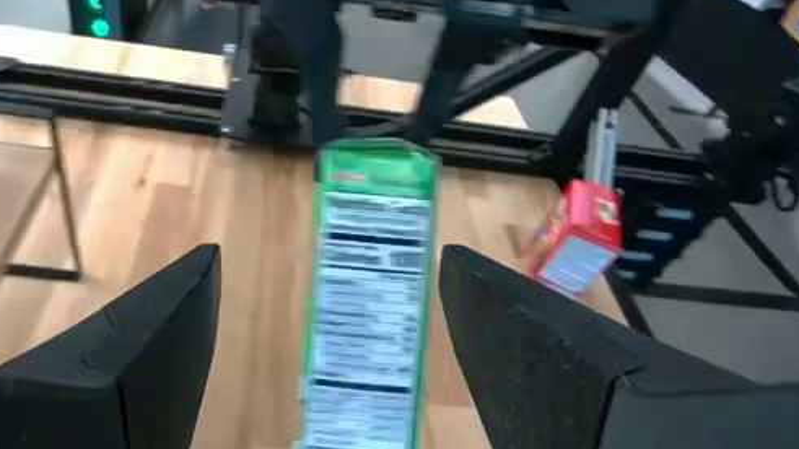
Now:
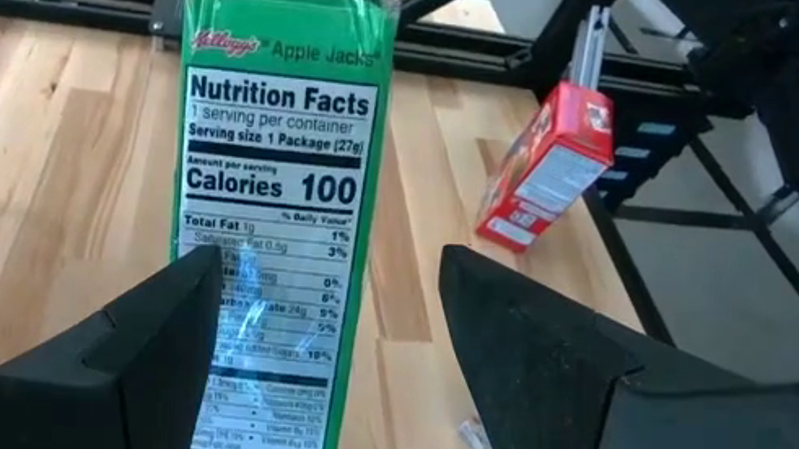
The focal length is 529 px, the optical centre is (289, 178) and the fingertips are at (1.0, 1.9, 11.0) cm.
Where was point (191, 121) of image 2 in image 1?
[328, 221]
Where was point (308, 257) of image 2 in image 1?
[394, 303]
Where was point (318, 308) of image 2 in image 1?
[401, 336]
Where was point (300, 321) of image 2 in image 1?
[389, 346]
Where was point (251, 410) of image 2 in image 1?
[363, 418]
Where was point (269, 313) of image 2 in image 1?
[369, 341]
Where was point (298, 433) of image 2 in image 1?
[394, 431]
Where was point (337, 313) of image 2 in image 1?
[413, 339]
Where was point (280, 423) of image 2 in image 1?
[381, 423]
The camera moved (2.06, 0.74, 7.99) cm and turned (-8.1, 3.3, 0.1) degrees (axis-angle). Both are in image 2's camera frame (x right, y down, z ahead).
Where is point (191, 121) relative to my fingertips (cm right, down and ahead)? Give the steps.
Same point in image 1: (328, 221)
Lens distortion: small
Corrected for the turn = (328, 221) rotated by (8.1, -3.3, -0.1) degrees = (297, 146)
Shift in x = 297 − 191 = 106 px
Pixels from centre = 297 − 289 = 8 px
Depth = (focal length × move right − pixels from centre × move ahead) ÷ shift = (529 × 2.06 − 8 × 7.99) ÷ 106 = (1089.74 − 63.92) ÷ 106 = 1025.82 ÷ 106 = 9.7 cm
Right of the camera = (x − centre x) × depth ÷ focal length = (191 − 289) × 9.7 ÷ 529 = -1.8 cm
Down from the camera = (y − centre y) × depth ÷ focal length = (121 − 178) × 9.7 ÷ 529 = -1.0 cm
From the fingertips = (right, down, depth) − fingertips = (-1.8, -1.0, 9.7) − (1.0, 1.9, 11.0) = (-2.8, -2.9, -1.3) cm
If I closed now, would that point be between the fingertips? no
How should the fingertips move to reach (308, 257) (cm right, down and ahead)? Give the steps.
Same point in image 1: (394, 303)
Lens distortion: small
Corrected for the turn = (394, 303) rotated by (8.1, -3.3, -0.1) degrees = (361, 225)
Shift in x = 361 − 308 = 53 px
Pixels from centre = 361 − 289 = 72 px
Depth = (focal length × move right − pixels from centre × move ahead) ÷ shift = (529 × 2.06 − 72 × 7.99) ÷ 53 = (1089.74 − 575.28) ÷ 53 = 514.46 ÷ 53 = 9.7 cm
Right of the camera = (x − centre x) × depth ÷ focal length = (308 − 289) × 9.7 ÷ 529 = 0.3 cm
Down from the camera = (y − centre y) × depth ÷ focal length = (257 − 178) × 9.7 ÷ 529 = 1.4 cm
From the fingertips = (right, down, depth) − fingertips = (0.3, 1.4, 9.7) − (1.0, 1.9, 11.0) = (-0.7, -0.5, -1.3) cm
If I closed now, would that point be between the fingertips? yes
